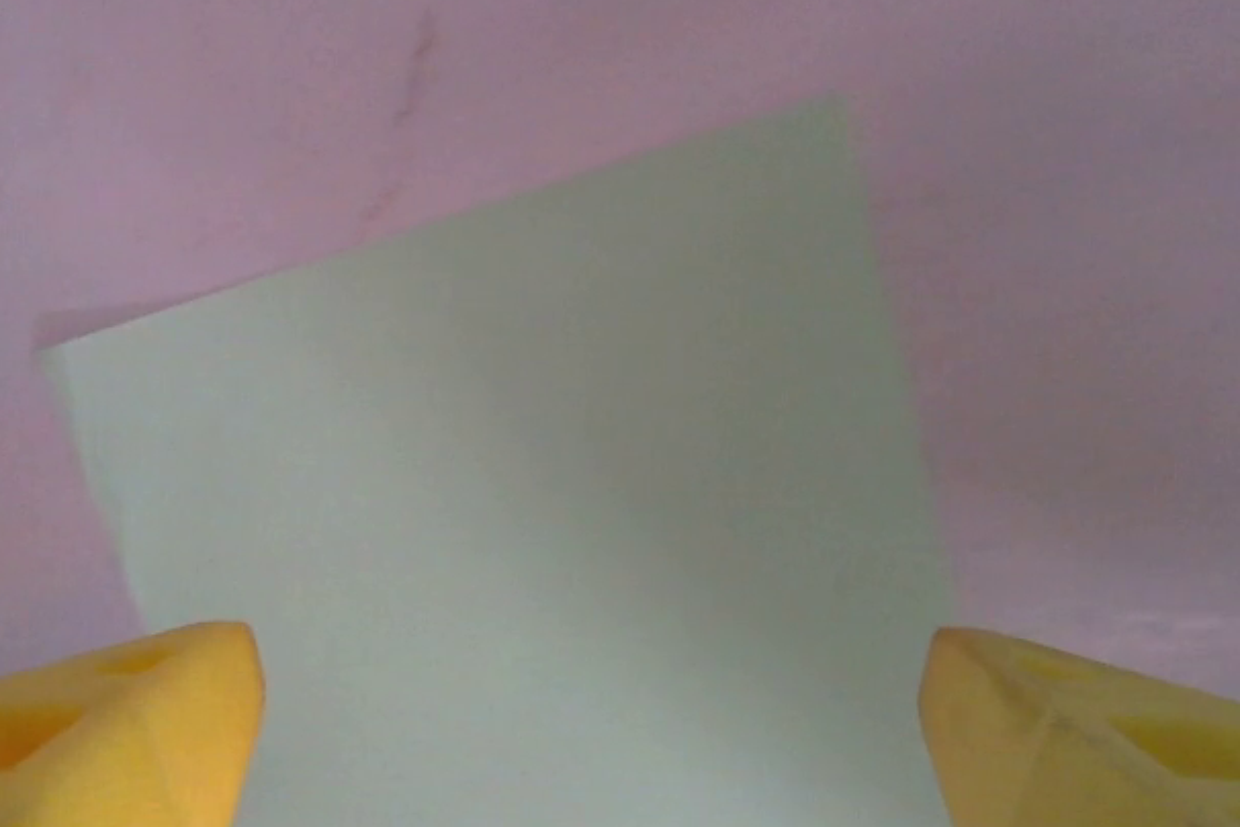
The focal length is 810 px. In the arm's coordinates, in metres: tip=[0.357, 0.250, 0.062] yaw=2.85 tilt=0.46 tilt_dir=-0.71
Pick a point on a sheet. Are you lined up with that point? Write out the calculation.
Sheet: pixel (524, 523)
Spot straight below the gripper: (703, 512)
Offset right in the picture ≈ -0.034 m
Offset up in the picture ≈ -0.009 m
Picture right, in the arm's axes = (cos(yaw), sin(yaw)) = (cos(2.85), sin(2.85)) = (-0.958, 0.287)
Picture up, in the arm's axes = (-sin(yaw), cos(yaw)) = (-0.287, -0.958)
Move = offset right × picture right + offset up × picture up = -0.034 × (-0.958, 0.287) + (-0.009) × (-0.287, -0.958) = (0.035, -0.001) m
Target = tip + move = (0.357, 0.250) + (0.035, -0.001) = (0.392, 0.249) m
Distance to move = √(0.035² + (-0.001)²) = 0.035 m
Lined up (within 0.02 m)? 0.035 ≥ 0.02, so no
